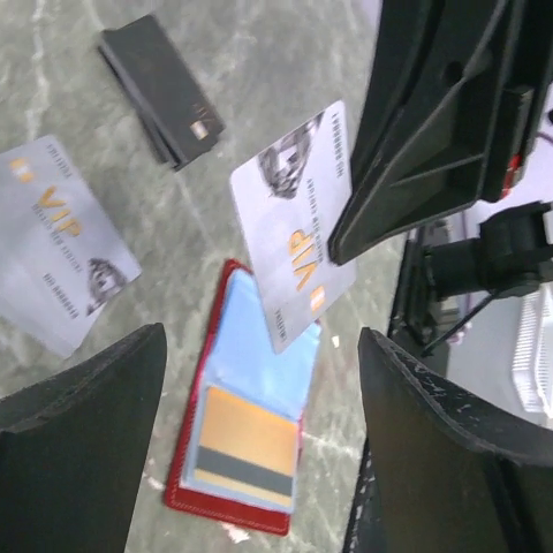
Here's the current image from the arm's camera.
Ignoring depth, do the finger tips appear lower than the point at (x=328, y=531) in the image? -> No.
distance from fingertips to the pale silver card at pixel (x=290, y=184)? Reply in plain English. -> The distance from the fingertips to the pale silver card at pixel (x=290, y=184) is 2.0 inches.
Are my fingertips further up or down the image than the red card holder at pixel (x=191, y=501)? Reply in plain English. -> The fingertips are further up in the image.
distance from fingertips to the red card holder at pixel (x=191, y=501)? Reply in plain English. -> The distance from the fingertips to the red card holder at pixel (x=191, y=501) is 6.6 inches.
